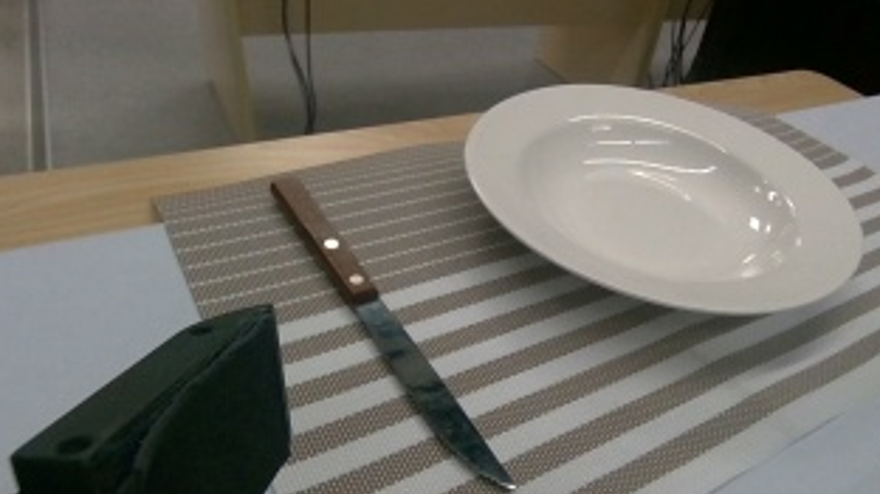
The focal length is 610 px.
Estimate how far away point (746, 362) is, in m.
0.285
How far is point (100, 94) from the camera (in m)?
1.726
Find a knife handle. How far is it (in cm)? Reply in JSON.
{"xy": [348, 278], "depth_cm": 27.4}
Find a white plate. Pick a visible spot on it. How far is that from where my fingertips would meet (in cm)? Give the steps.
Where the fingertips would meet: pixel (576, 327), depth ≈ 11.2 cm
White plate: pixel (638, 184), depth ≈ 37.3 cm
Forward = object depth - fingertip depth = 37.3 - 11.2 = 26.1 cm
Right of the fingertips ≈ 6.1 cm
Down from the fingertips ≈ -8.2 cm
Distance = √(forward² + right² + down²) = √(26.1² + 6.1² + (-8.2)²) = 28.0 cm
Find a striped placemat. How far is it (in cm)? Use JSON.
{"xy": [633, 396], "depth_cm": 26.0}
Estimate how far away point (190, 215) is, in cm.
30.5
